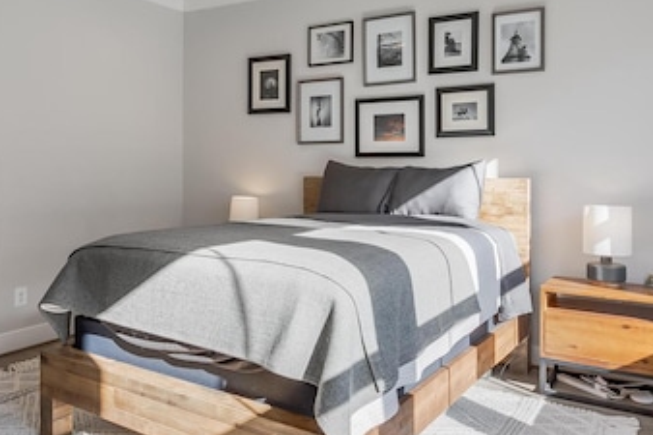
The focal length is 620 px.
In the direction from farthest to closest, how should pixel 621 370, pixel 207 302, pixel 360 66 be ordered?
pixel 360 66 > pixel 621 370 > pixel 207 302

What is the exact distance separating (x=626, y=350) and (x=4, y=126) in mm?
3695

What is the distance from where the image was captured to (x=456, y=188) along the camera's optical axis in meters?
3.58

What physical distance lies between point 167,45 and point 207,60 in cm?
36

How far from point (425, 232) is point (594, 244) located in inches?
40.1

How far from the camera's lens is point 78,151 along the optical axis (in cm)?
423

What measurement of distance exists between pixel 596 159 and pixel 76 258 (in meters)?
2.82

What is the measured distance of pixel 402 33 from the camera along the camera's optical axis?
4.14 m

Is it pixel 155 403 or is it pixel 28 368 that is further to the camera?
pixel 28 368

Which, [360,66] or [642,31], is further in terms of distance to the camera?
[360,66]

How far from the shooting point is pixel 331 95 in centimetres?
444

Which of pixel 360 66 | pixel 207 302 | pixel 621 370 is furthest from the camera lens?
pixel 360 66

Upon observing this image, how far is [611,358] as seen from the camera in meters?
3.15

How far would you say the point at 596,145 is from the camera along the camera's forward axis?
11.8 ft

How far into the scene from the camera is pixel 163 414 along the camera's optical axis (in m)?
2.24

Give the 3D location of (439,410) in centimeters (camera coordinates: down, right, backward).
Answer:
(75, 43, -251)

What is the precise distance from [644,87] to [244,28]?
2.83 m

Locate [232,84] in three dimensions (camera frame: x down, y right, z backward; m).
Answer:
(-1.08, -0.76, -4.88)

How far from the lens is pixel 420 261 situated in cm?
240

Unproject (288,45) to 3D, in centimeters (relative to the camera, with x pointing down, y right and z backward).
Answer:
(-130, -29, -460)

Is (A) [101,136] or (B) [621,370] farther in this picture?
(A) [101,136]

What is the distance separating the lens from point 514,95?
382cm

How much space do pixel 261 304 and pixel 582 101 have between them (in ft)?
8.24
